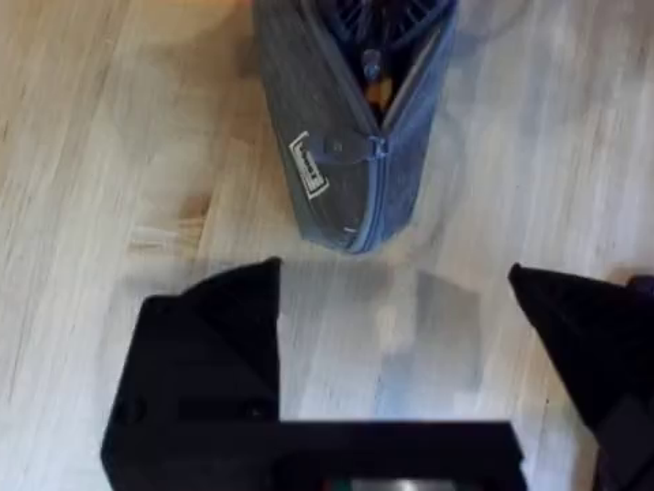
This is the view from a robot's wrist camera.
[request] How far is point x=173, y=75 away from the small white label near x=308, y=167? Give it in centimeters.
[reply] Straight line: 12.7 cm.
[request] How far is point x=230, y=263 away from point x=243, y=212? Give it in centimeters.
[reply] Straight line: 3.6 cm.
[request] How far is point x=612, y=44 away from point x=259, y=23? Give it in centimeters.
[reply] Straight line: 25.7 cm.
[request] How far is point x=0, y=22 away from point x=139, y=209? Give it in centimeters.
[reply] Straight line: 16.9 cm.
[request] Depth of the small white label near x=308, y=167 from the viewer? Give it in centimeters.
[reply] 30.0 cm from the camera.
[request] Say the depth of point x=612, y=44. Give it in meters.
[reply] About 0.380 m.
